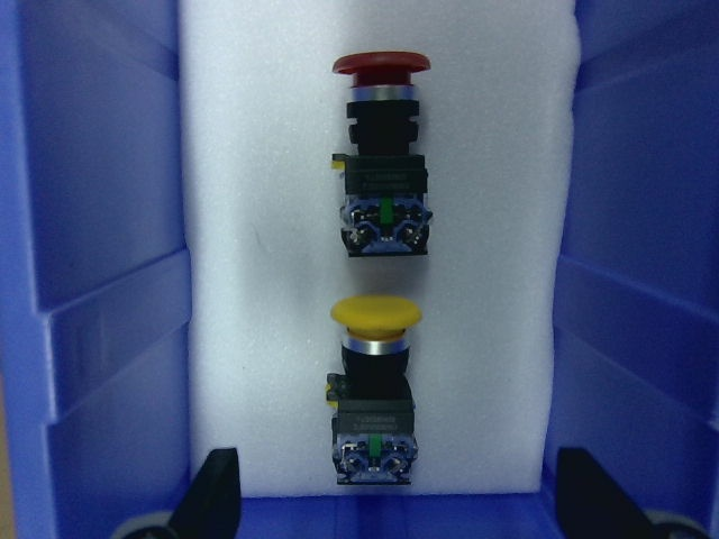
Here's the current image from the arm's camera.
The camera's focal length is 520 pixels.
- sideways and up-down fingertip shift to the red-capped button at (385, 66): 4 millimetres left, 129 millimetres up
- the yellow button at (371, 317) left/right from fingers: 9 millimetres left
- fingertips to the yellow button at (371, 317) along approach axis: 54 millimetres
